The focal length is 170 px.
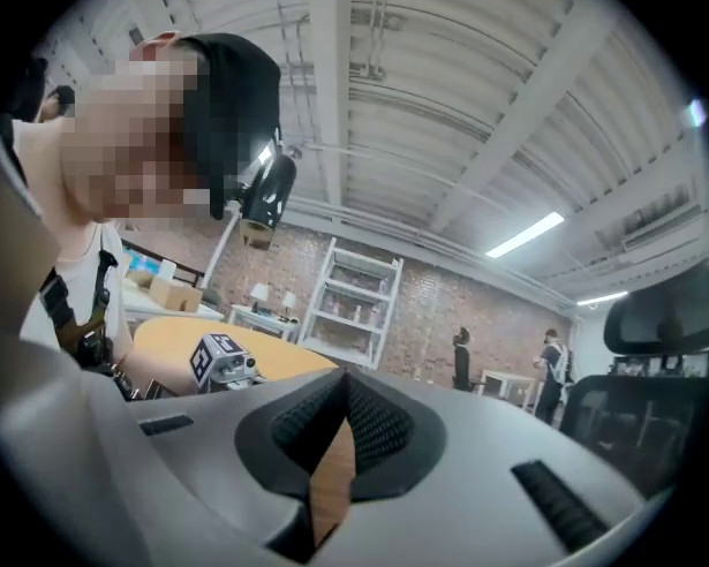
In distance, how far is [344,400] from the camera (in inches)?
3.97

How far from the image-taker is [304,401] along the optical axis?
7.7 centimetres

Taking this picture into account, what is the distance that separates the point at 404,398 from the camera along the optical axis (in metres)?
0.08

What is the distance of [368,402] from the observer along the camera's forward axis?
87 millimetres

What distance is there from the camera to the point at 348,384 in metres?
0.10

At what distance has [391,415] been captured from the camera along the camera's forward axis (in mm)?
74
